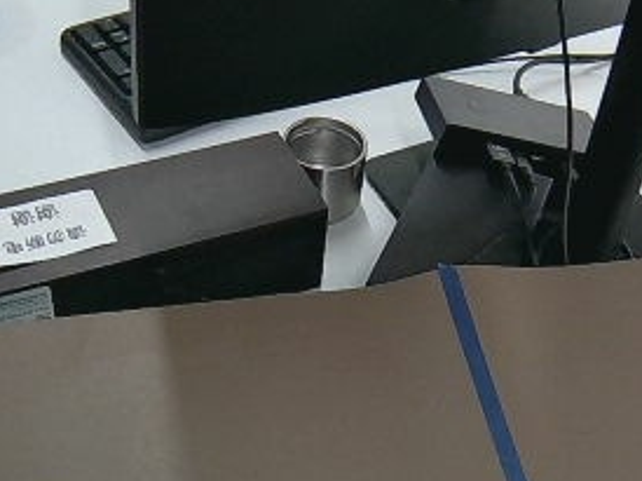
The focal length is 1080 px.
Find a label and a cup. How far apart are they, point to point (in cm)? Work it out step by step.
Label: pixel (33, 231), depth ≈ 62.9 cm
Cup: pixel (329, 148), depth ≈ 73.5 cm
Difference in the image plane ≈ 18.5 cm
Depth difference = 73.5 - 62.9 = 10.6 cm
Straight-line distance = √(difference in the image plane² + depth difference²) = √(18.5² + 10.6²) = 21.3 cm
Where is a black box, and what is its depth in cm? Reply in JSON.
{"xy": [216, 224], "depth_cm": 64.4}
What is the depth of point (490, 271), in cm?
57.8
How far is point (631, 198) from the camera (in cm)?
66.3
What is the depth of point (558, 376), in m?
0.543
